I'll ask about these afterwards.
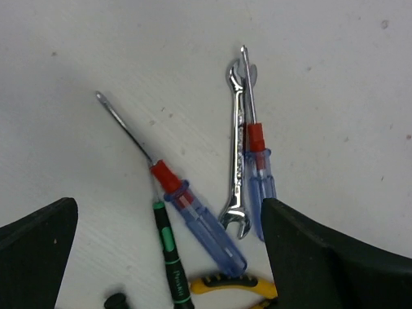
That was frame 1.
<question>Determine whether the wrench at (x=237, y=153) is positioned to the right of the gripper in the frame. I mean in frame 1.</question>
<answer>yes</answer>
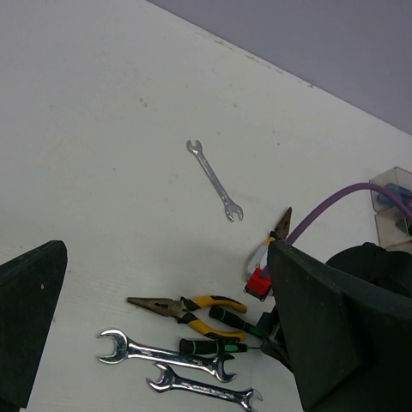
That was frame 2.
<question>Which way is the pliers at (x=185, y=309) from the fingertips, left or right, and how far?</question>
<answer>1.5 centimeters right</answer>
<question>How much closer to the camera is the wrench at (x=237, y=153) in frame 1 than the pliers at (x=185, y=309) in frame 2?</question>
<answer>15.6 centimeters</answer>
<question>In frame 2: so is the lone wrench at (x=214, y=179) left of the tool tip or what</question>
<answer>no</answer>
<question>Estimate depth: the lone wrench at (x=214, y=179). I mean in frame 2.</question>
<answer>52.7 centimeters</answer>
